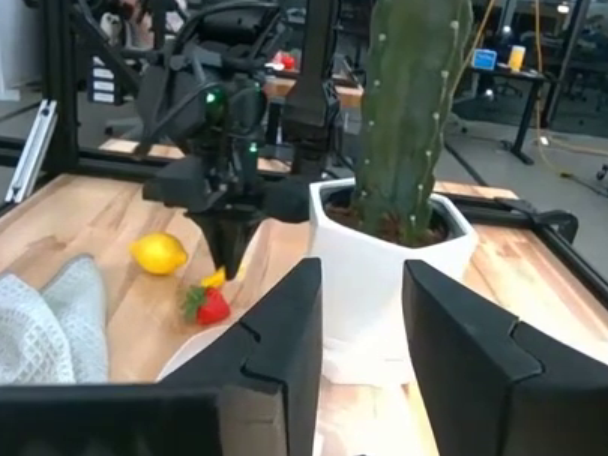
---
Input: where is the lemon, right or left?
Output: left
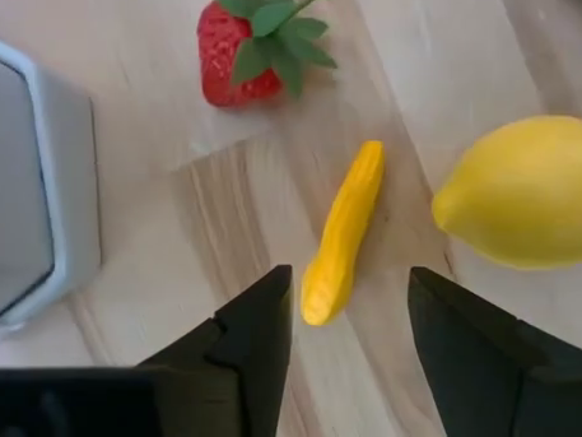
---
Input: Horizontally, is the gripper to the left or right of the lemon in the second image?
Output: left
